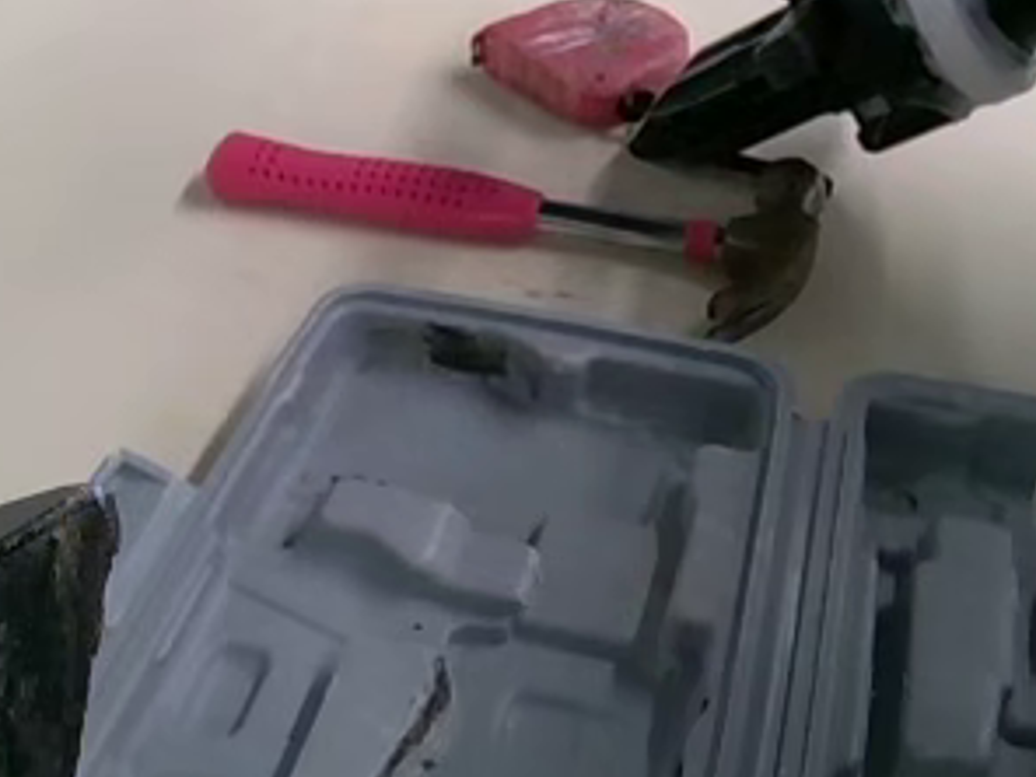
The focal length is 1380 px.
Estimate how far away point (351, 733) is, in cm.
26.3
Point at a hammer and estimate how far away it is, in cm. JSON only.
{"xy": [757, 250], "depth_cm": 36.9}
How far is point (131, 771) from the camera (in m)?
0.255
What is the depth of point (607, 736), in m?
0.263
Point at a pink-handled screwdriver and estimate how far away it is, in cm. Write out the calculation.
Location: (425, 197)
Edge pixels: (208, 164), (724, 243)
Apparent size = sqrt((724 - 208)**2 + (243 - 164)**2) = 522 px
Real size ~ 15.3 cm
Distance from the camera = focal length * real size / apparent size = 1380 * 15.3 / 522 = 40.4 cm
